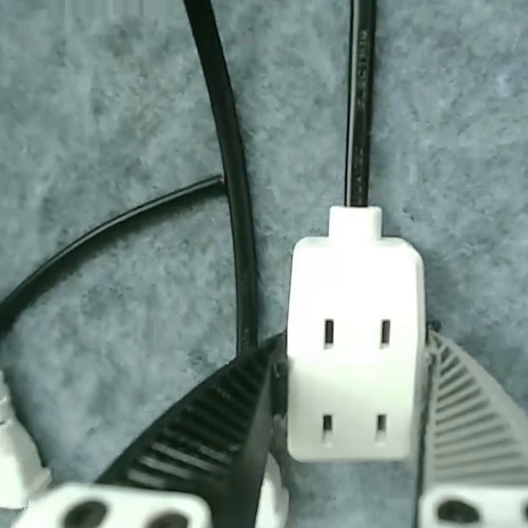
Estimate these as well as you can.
I'd like the real length of the plug at (356, 321), please. Report lengths in centimeters. Just the number.
Answer:
5.7
Quick one: is the plug at (356, 321) under 1 centimetre wide? Answer yes or no.
Answer:
No.
What's the camera's distance to the plug at (356, 321) (centimeters)? Just the number.
Answer:
11.2
